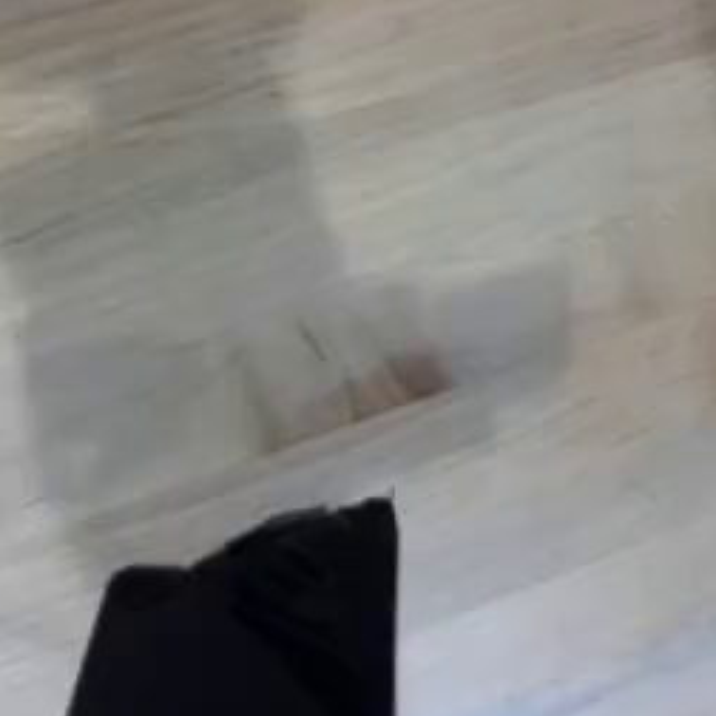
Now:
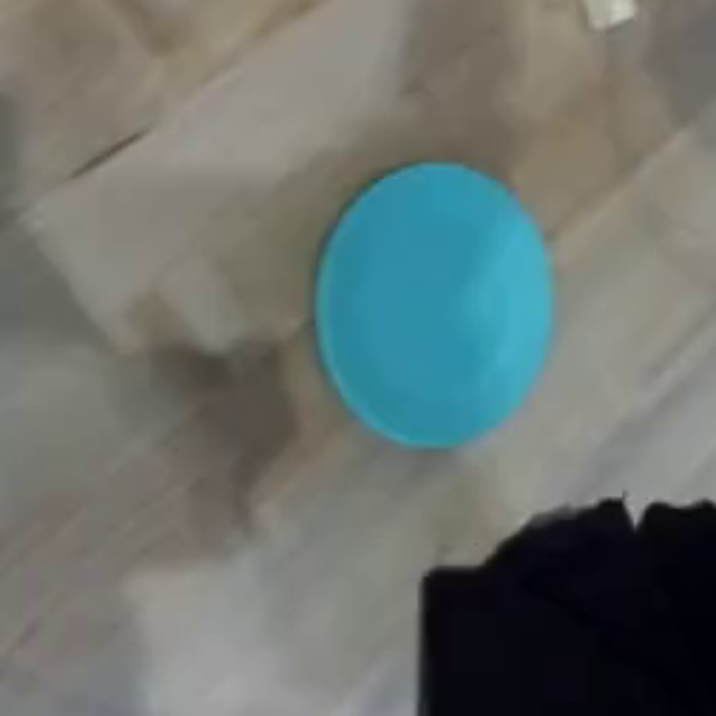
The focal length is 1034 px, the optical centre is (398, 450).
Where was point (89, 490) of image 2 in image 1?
[675, 304]
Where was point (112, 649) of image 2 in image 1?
[631, 447]
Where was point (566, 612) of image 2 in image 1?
on the gripper
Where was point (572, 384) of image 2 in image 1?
out of view
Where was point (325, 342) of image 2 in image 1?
out of view
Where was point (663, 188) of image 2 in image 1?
out of view
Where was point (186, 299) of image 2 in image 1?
out of view
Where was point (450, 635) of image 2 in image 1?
on the gripper
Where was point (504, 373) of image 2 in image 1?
out of view
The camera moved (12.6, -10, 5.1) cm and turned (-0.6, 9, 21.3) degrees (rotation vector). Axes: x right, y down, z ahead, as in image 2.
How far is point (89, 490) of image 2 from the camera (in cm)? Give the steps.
In image 1: (675, 304)
Lens distortion: small
Corrected for the turn = (675, 304) rotated by (0.6, -9, -21.3) degrees = (439, 238)
Parallax in x = 439 − 89 = 350 px
Pixels from centre = 439 − 398 = 41 px
Depth = (focal length × move right − pixels from centre × move ahead) ÷ parallax = (1034 × 12.6 − 41 × 5.1) ÷ 350 = (13028.4 − 209.1) ÷ 350 = 12819.3 ÷ 350 = 36.6 cm
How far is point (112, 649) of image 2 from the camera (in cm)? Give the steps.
In image 1: (631, 447)
Lens distortion: small
Corrected for the turn = (631, 447) rotated by (0.6, -9, -21.3) degrees = (450, 383)
Parallax in x = 450 − 112 = 338 px
Pixels from centre = 450 − 398 = 52 px
Depth = (focal length × move right − pixels from centre × move ahead) ÷ parallax = (1034 × 12.6 − 52 × 5.1) ÷ 338 = (13028.4 − 265.2) ÷ 338 = 12763.2 ÷ 338 = 37.8 cm
